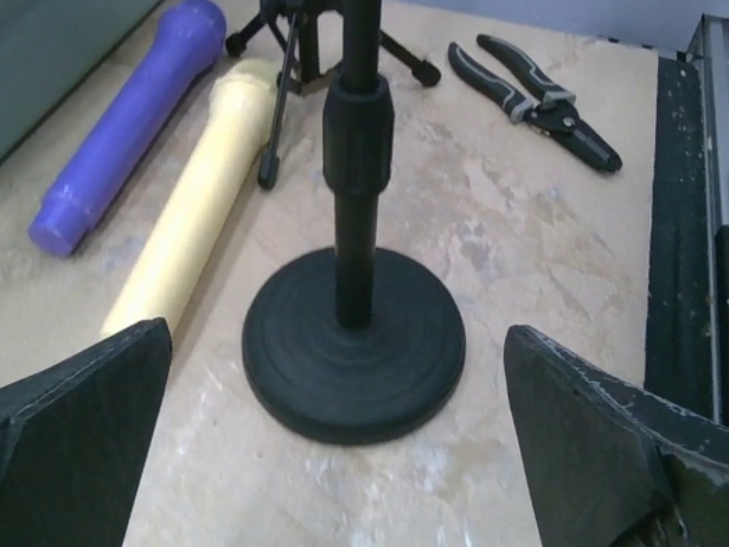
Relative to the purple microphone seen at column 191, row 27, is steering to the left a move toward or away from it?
toward
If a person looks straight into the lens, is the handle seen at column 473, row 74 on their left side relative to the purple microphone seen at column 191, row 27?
yes
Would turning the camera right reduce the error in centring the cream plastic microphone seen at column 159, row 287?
no
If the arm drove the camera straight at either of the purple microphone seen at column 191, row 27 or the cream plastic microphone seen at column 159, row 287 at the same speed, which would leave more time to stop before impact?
the purple microphone
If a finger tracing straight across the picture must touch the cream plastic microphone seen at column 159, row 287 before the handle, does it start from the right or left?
left
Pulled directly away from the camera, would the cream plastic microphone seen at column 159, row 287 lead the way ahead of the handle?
no
